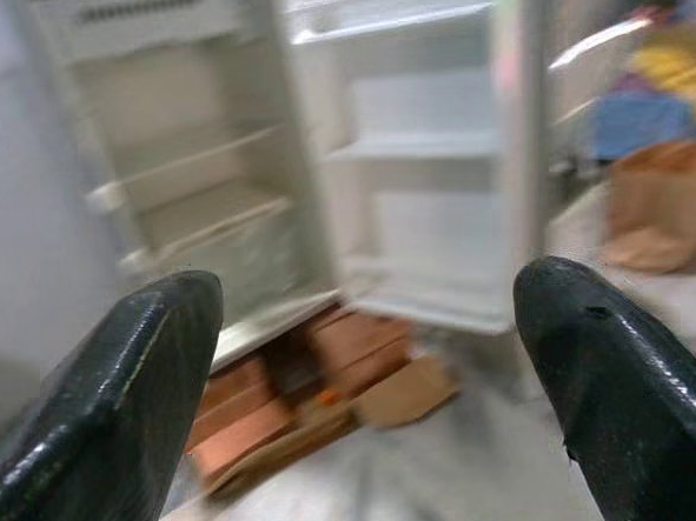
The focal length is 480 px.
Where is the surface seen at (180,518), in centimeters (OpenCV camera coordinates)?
(-33.8, 52.2, 95.8)

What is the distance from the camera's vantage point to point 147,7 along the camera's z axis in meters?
0.85

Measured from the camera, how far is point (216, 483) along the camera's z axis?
3.144ft

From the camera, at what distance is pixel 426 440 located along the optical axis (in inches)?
39.42

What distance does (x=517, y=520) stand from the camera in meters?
0.84

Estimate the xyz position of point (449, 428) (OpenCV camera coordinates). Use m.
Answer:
(0.216, 0.359, 1.017)

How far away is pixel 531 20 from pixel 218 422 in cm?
94.8

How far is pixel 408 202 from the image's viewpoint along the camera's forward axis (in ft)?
2.97

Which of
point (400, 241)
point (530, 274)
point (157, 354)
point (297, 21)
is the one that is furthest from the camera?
point (400, 241)

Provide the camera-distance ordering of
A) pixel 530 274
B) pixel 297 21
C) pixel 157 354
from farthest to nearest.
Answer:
pixel 297 21, pixel 530 274, pixel 157 354

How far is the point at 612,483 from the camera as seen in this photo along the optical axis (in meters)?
0.07

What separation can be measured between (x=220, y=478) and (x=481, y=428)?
0.55 metres

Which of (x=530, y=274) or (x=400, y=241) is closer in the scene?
(x=530, y=274)

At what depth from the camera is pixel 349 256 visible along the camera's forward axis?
977 mm

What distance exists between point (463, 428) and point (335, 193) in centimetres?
56.2

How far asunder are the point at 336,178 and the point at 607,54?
1.925 feet

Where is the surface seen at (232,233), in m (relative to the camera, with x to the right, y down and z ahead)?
(-0.246, -0.057, 1.024)

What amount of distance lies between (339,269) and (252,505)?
502mm

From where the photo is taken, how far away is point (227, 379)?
1.03 meters

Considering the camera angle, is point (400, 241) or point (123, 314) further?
point (400, 241)

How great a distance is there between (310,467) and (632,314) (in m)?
1.03

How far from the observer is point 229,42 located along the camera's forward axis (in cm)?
104.9

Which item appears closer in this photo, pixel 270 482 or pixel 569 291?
pixel 569 291
